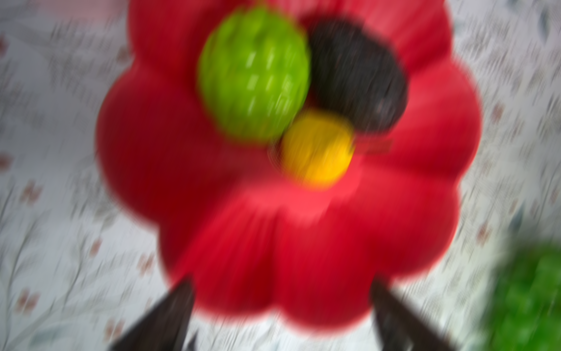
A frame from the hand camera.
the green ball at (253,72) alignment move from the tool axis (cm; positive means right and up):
-1.2, 8.7
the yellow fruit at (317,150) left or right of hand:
right
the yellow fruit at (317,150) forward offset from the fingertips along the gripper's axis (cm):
5.7
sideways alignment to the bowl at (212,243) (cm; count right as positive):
-4.8
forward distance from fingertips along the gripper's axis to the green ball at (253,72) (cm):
4.7
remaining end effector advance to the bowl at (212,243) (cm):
4.6
